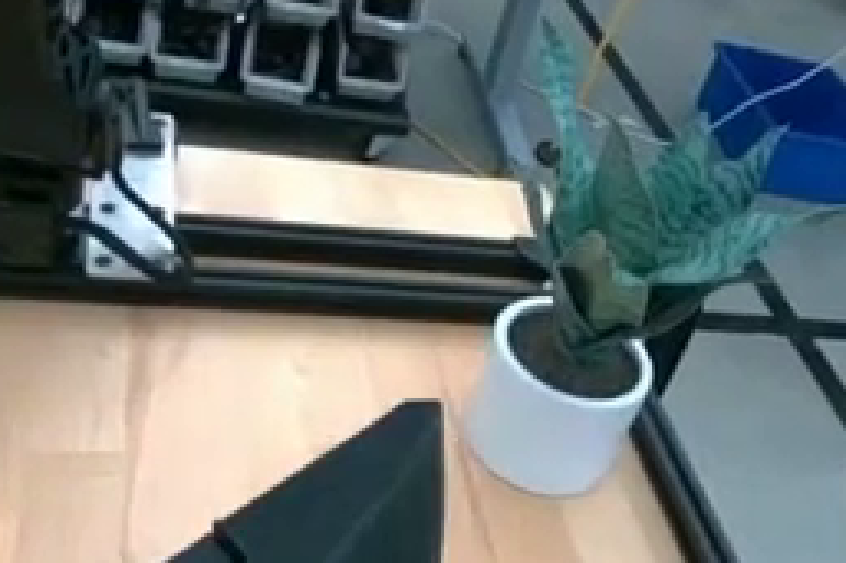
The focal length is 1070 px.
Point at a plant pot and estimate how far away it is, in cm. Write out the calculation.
Location: (548, 436)
Endpoints: (486, 369), (627, 439)
Span in pixels = sqrt((627 - 486)^2 + (439 - 369)^2) = 157 px
Actual span: about 9.0 cm
Distance from the camera = focal length * actual span / span in pixels = 1070 * 9.0 / 157 = 61.3 cm
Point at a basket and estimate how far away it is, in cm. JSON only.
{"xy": [834, 159], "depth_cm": 287.8}
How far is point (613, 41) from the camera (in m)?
3.436
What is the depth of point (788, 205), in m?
2.909
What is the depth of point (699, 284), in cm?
53.7
